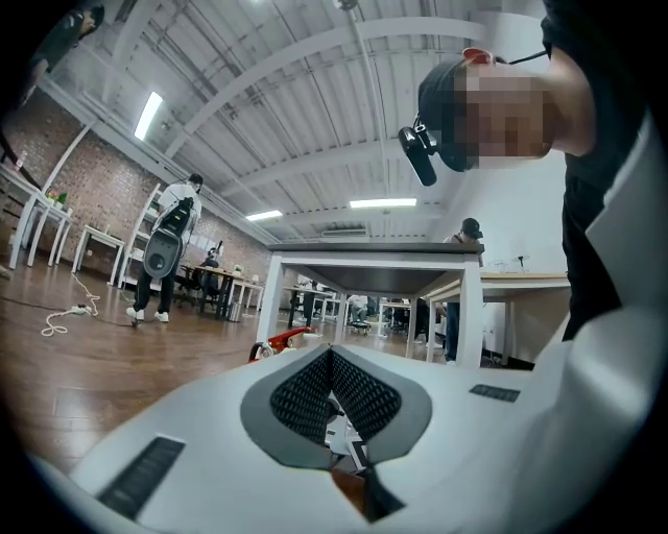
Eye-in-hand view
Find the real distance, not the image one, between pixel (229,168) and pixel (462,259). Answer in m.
Approximately 4.19 meters.

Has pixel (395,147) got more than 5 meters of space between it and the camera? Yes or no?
no

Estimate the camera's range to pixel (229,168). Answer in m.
The depth is 2.84 meters.

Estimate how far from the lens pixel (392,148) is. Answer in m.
Roughly 1.94 meters from the viewpoint.

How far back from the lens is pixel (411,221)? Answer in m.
4.09 meters from the camera.

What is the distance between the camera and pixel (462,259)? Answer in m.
I'd say 0.42 meters.

